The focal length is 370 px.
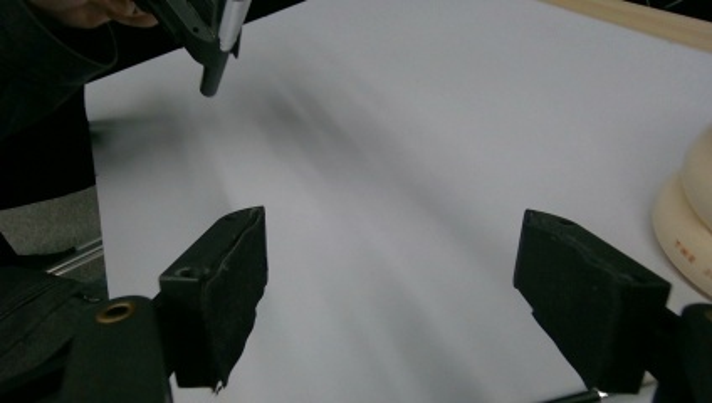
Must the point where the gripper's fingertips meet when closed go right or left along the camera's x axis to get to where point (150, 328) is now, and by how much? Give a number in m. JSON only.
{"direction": "left", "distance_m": 0.041}

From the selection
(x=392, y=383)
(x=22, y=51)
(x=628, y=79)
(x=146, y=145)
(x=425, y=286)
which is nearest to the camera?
(x=392, y=383)

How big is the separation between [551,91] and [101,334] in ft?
1.13

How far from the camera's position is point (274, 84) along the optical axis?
39.4 centimetres

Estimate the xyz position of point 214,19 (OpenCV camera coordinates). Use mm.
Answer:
(-75, -97, 193)

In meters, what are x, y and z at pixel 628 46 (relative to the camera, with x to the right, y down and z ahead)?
(0.250, -0.142, 0.331)

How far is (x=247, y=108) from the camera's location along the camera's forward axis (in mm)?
371

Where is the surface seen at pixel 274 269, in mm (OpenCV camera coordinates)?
(-53, 44, 238)

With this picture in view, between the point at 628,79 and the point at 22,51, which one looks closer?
the point at 22,51

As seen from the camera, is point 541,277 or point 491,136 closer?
point 541,277

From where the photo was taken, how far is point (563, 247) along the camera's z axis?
0.264 ft

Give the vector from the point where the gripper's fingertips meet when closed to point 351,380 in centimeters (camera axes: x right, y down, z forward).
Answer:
(-1.1, 8.5, 7.3)

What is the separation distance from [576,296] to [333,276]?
16.5 cm

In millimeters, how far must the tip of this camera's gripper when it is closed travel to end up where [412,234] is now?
129

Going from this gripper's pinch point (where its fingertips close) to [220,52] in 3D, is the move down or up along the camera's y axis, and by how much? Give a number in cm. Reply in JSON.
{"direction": "up", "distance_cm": 8.7}

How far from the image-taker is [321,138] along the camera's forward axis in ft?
1.05

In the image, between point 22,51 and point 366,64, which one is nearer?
point 22,51

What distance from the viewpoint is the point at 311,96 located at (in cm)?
36.7

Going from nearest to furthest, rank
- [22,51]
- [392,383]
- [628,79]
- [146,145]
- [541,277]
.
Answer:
1. [541,277]
2. [392,383]
3. [22,51]
4. [628,79]
5. [146,145]

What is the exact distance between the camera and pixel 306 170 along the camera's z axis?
11.66 inches

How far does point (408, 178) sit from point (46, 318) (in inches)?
12.49

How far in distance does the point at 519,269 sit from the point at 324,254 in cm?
15.5

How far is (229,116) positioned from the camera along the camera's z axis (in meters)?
0.37

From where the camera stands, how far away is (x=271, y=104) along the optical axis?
0.37 m

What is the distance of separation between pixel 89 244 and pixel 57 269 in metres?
0.11

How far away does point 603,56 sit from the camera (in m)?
0.33

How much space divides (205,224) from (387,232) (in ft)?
0.46
